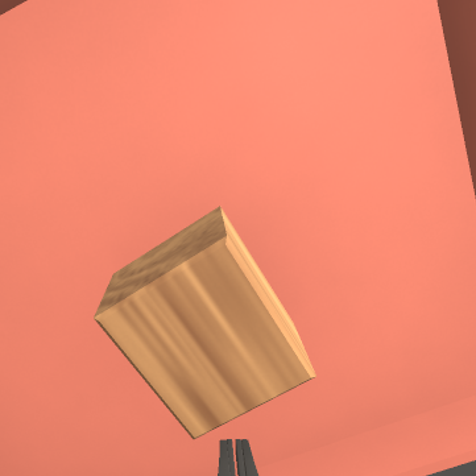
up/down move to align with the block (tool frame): up by 4.8 cm
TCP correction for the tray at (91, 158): left by 4.3 cm, up by 8.5 cm
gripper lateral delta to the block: left by 1.0 cm
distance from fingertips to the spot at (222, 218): 7.2 cm
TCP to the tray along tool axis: 2.4 cm
